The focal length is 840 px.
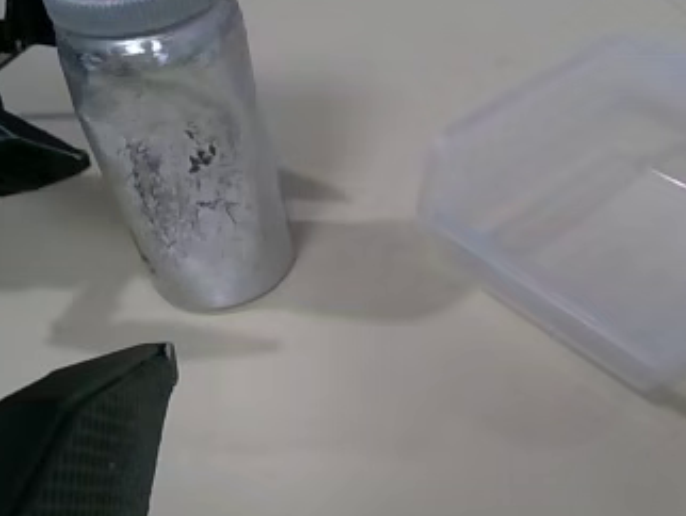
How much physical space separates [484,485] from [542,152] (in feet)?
0.508

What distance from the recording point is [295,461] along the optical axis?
0.243m

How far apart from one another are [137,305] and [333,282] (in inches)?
2.73

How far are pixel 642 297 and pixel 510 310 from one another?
0.043 m

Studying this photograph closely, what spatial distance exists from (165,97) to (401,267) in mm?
103

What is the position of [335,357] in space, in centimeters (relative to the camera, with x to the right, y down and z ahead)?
(-0.3, 3.2, 27.1)

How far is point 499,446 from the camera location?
0.237 meters

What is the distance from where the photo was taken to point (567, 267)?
28.3 cm

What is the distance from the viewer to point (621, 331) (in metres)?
0.256

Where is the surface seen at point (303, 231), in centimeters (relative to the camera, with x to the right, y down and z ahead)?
(-1.5, -0.9, 31.8)

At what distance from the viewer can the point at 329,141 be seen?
0.355 m

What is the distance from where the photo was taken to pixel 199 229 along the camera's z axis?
27.0 cm

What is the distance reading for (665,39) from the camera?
0.387 m

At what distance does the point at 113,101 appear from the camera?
23.7 centimetres

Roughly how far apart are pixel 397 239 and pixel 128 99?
112mm

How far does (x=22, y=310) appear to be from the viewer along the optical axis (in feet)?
0.999

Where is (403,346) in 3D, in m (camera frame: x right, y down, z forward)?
(0.019, 0.029, 0.271)
